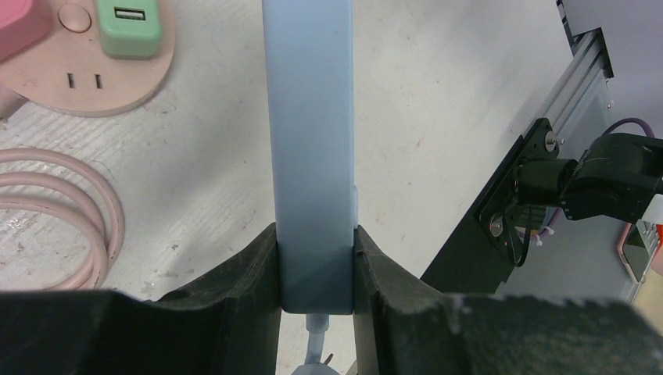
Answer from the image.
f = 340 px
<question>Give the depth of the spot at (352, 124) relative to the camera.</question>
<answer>roughly 10.4 cm</answer>
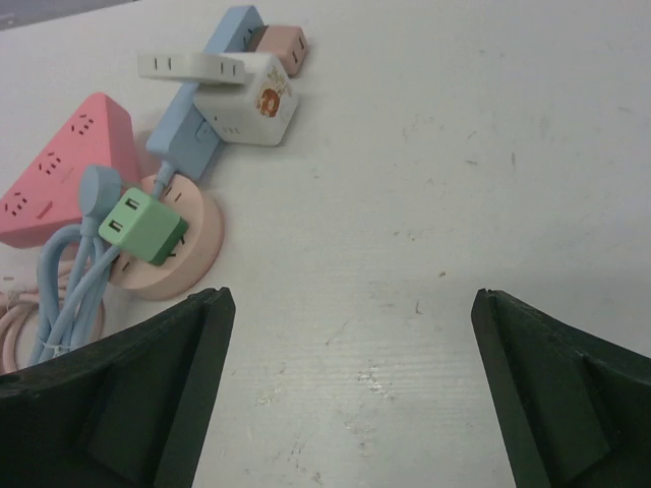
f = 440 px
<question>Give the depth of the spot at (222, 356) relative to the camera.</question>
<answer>roughly 14.4 cm</answer>
